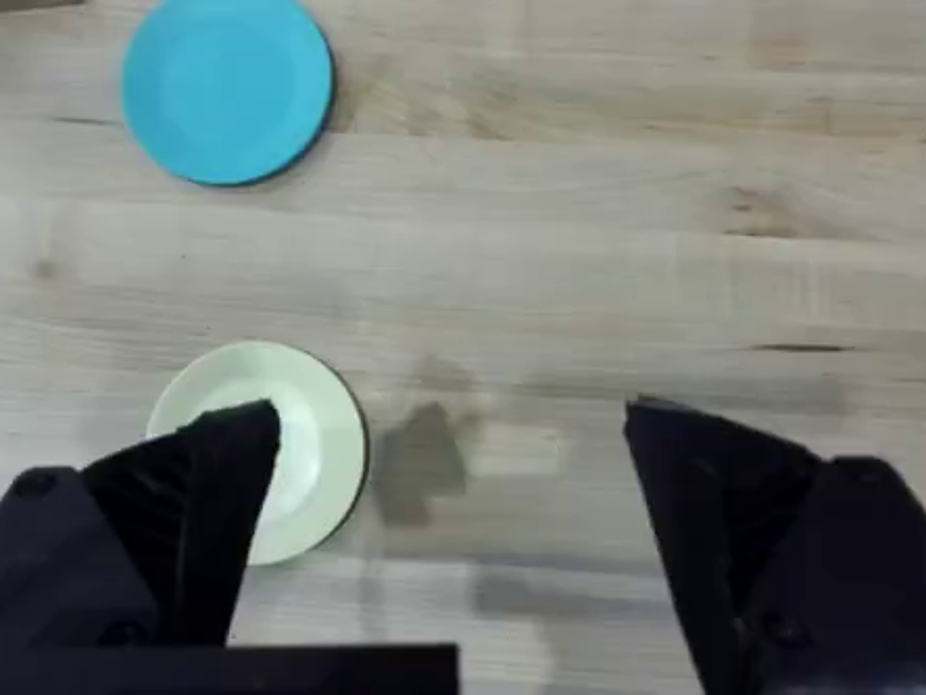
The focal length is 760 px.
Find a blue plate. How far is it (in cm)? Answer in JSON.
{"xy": [226, 65], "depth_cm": 41.5}
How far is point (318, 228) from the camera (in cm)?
41.0
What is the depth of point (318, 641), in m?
0.392
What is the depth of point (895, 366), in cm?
39.2
